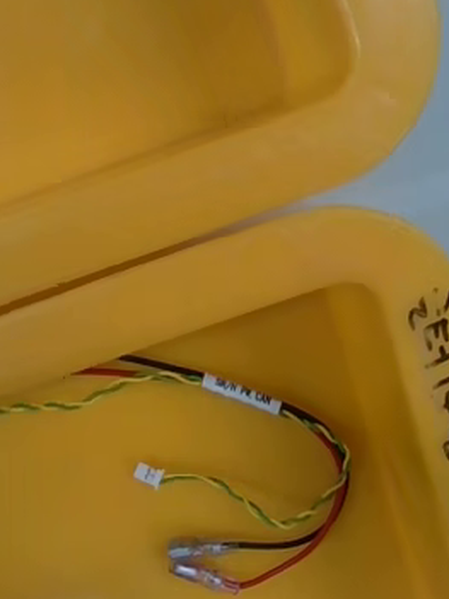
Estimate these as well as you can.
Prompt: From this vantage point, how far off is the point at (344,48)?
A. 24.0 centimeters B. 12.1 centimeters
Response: B

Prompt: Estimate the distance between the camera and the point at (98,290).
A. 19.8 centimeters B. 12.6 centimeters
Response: B

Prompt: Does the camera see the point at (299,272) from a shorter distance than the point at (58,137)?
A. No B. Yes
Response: B

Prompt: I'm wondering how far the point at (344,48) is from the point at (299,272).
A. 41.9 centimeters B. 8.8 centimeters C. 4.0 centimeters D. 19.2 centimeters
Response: C

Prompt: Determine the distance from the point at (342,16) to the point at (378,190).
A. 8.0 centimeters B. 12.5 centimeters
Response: A

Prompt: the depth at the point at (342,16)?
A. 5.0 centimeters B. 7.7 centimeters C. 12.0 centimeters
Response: C

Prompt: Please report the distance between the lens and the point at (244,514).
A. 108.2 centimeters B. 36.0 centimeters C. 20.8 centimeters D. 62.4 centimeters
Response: C

